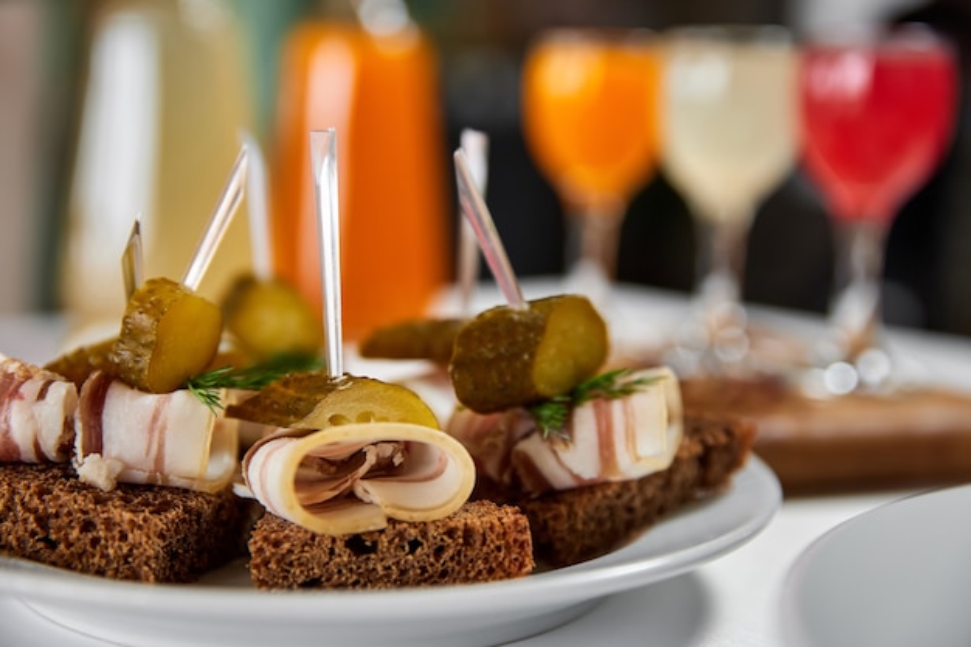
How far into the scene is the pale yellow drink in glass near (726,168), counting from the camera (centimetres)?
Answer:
85.2 centimetres
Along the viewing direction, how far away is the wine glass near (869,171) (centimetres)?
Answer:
78.1 centimetres
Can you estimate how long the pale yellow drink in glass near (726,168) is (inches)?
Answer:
5.7 inches
